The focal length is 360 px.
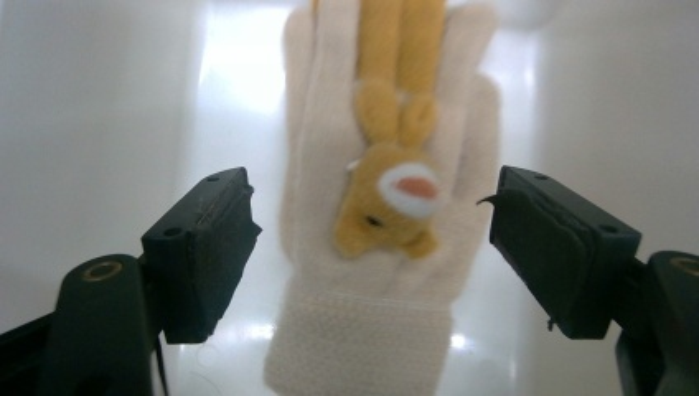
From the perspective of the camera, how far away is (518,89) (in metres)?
0.19

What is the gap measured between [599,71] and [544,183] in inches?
6.13

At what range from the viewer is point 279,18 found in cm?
18.5

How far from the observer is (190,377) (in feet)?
0.57

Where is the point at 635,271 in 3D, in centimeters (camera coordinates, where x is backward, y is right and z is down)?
(-6.9, 5.6, 1.4)

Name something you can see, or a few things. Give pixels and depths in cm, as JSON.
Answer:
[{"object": "cream knitted glove", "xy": [363, 339], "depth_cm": 15.6}]

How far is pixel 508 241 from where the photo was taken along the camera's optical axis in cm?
9.4

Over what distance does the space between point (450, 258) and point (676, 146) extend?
14.8 cm

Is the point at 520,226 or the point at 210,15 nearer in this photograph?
the point at 520,226

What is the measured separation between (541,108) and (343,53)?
0.371 ft

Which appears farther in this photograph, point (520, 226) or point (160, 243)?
point (520, 226)

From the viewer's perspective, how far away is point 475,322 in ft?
0.61

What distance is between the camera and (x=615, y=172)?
0.19m

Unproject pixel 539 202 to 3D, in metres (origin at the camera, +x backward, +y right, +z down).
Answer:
(-0.083, 0.044, 0.001)

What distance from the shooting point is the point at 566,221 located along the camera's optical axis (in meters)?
0.07

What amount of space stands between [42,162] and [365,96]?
6.24 inches

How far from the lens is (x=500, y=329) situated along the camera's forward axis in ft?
0.61
